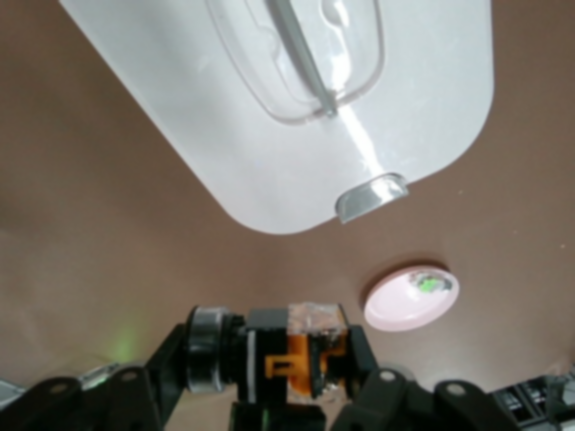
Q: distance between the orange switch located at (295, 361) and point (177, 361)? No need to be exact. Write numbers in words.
five centimetres

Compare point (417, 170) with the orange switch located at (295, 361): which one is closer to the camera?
the orange switch located at (295, 361)

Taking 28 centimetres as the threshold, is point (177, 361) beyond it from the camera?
no

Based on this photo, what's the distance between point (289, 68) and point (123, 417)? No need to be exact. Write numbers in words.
twenty-one centimetres

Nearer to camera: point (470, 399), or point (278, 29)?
point (470, 399)

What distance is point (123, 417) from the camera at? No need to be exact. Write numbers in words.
nine centimetres

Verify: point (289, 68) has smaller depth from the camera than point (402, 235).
yes

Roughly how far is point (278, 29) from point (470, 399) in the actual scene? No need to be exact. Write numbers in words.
twenty-one centimetres

